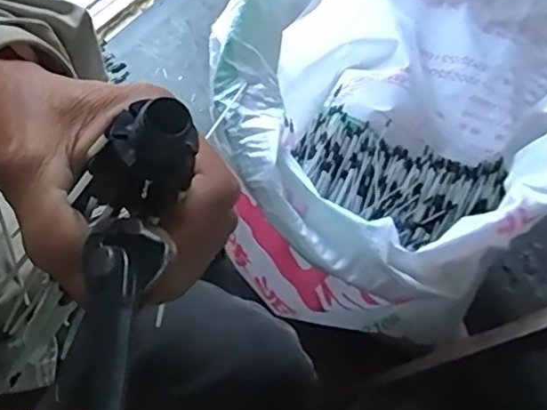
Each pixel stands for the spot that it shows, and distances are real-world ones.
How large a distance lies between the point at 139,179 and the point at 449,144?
978 millimetres

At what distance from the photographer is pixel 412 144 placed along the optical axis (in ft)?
3.868

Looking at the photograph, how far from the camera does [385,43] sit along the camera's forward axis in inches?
39.54

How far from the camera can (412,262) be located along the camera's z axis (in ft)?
1.889

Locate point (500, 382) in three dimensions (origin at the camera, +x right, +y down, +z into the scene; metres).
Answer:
(0.381, 0.315, 1.231)

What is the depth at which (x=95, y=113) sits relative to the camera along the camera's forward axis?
7.86 inches

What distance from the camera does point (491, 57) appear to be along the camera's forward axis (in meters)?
0.861

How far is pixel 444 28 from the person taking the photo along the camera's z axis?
84.2cm

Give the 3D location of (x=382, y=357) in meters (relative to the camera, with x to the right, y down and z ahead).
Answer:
(0.158, 0.243, 1.055)

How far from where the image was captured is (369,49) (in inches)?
38.92

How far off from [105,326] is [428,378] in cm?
89.6

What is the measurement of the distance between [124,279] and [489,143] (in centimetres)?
94.7

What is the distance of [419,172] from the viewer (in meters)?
1.092

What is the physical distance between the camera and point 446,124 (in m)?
1.047

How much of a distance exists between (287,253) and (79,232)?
24.94 inches

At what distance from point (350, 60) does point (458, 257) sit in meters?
0.481

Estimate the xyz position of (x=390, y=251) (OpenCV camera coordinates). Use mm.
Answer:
(91, 38, 558)
